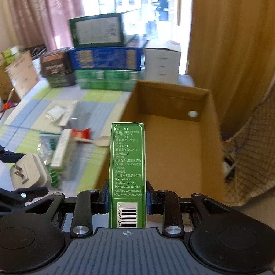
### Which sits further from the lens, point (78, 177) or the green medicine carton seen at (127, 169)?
It would be point (78, 177).

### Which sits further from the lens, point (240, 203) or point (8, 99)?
It would be point (8, 99).

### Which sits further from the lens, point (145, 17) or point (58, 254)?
It would be point (145, 17).

